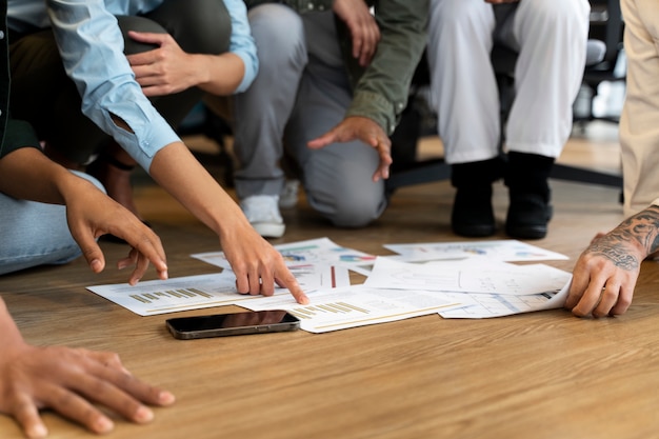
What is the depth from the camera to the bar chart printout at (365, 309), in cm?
189.5
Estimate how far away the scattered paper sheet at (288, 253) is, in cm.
222.8
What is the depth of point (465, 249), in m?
2.285
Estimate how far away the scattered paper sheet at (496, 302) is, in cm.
189.4
